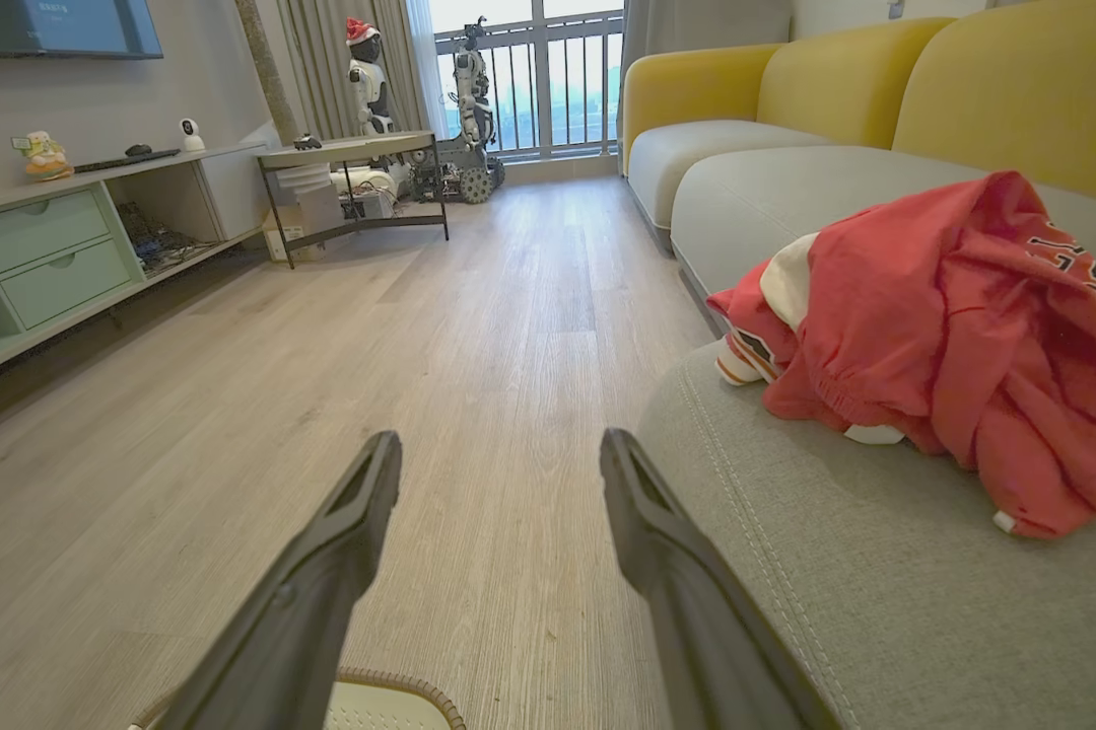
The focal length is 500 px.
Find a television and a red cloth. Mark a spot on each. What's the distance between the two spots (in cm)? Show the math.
Television: at (103, 28), depth ≈ 189.2 cm
Red cloth: at (968, 343), depth ≈ 22.4 cm
Difference across the image ≈ 218.0 cm
Depth difference = 189.2 - 22.4 = 166.8 cm
Total distance = sqrt(difference across the image^2 + depth difference^2) = sqrt(218.0^2 + 166.8^2) = 274.5 cm
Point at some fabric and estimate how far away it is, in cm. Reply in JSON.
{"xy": [675, 145], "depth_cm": 176.6}
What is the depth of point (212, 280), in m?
2.202
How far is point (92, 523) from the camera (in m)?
0.882
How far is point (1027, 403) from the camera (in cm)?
21.7
